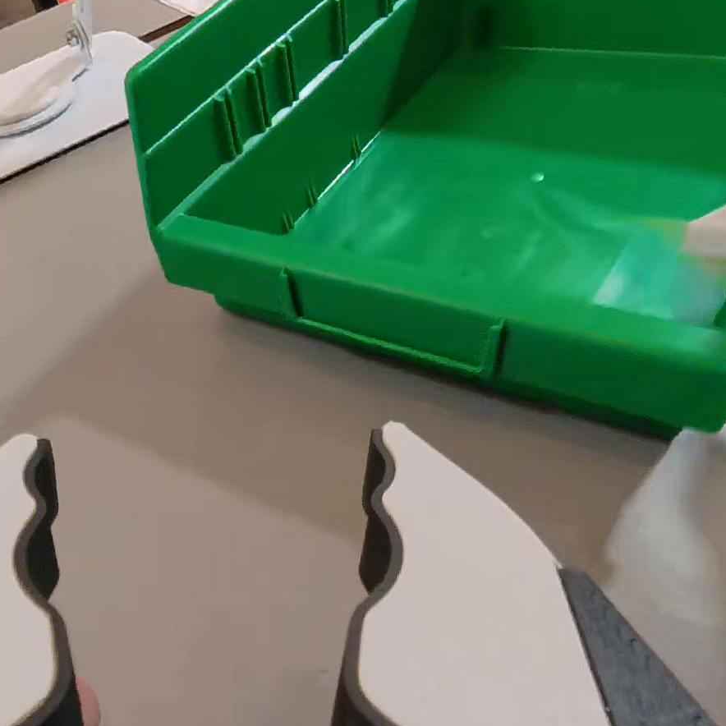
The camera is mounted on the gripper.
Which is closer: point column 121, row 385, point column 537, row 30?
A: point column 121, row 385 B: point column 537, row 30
A

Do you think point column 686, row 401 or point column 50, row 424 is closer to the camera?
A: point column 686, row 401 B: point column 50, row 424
A

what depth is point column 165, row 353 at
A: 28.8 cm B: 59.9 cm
A

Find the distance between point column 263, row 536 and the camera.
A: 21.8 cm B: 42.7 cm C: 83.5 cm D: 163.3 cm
A

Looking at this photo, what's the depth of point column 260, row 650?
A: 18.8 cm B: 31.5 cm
A

